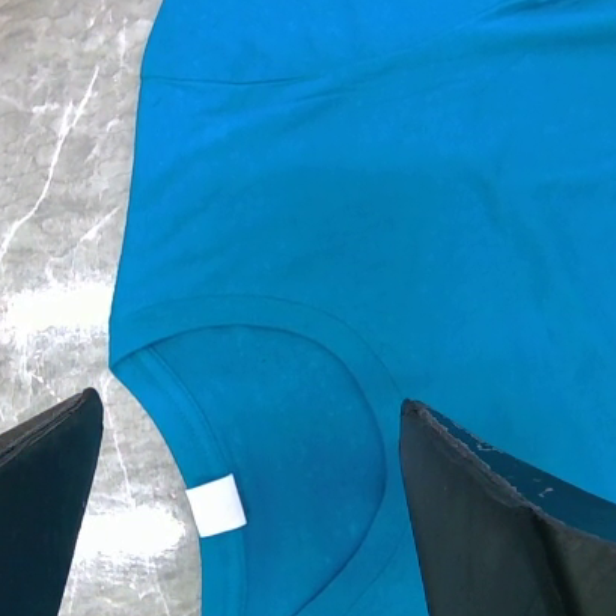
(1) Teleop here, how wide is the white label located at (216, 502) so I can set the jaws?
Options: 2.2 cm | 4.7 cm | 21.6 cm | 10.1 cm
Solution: 2.2 cm
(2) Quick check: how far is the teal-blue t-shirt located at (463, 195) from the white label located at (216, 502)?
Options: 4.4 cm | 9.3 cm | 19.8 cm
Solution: 19.8 cm
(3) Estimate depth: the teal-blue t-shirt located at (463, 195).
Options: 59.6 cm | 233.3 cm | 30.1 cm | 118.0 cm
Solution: 30.1 cm
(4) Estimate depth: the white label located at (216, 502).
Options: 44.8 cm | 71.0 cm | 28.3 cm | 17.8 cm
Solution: 28.3 cm
